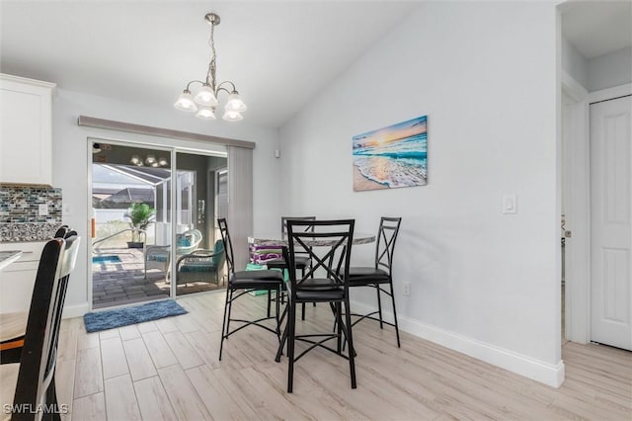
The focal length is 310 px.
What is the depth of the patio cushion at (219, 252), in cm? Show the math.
Endpoints: (219, 239), (218, 266)
Physical size: about 38.4 cm
Size in the image = sqrt((219 - 218)^2 + (266 - 239)^2) = 27 px
Distance = focal length * physical size / size in the image = 310 * 38.4 / 27 = 440.9 cm
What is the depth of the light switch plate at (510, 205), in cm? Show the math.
Endpoints: (509, 194), (509, 214)
Physical size: about 13.8 cm
Size in the image = 214 - 194 = 20 px
Distance = focal length * physical size / size in the image = 310 * 13.8 / 20 = 213.9 cm
